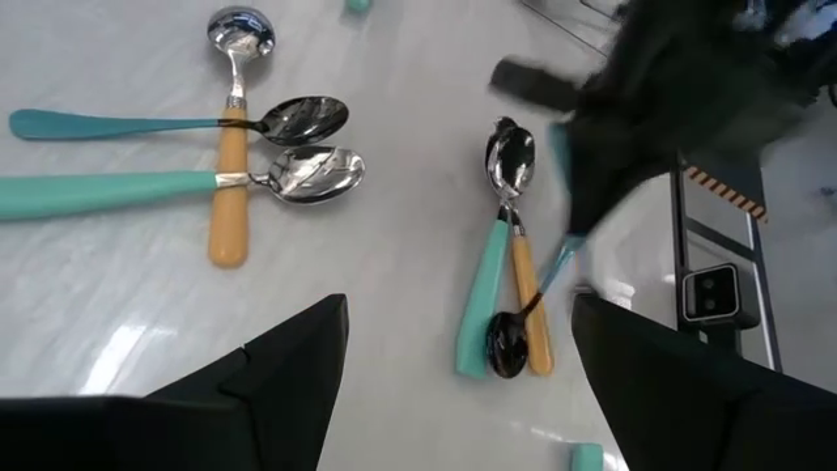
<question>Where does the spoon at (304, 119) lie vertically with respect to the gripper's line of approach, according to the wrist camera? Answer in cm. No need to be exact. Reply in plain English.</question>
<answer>Jog 4 cm up.</answer>
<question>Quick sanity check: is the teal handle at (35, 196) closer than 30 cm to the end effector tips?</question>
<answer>yes</answer>
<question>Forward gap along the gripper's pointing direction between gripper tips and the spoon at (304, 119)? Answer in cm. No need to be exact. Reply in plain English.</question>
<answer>Roughly 17 cm.</answer>
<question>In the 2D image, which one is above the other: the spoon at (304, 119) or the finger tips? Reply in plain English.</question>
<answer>The spoon at (304, 119) appears above the finger tips in the 2D image.</answer>
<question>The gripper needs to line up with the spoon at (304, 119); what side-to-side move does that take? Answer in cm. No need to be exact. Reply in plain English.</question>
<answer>For the spoon at (304, 119): 8 cm left.</answer>
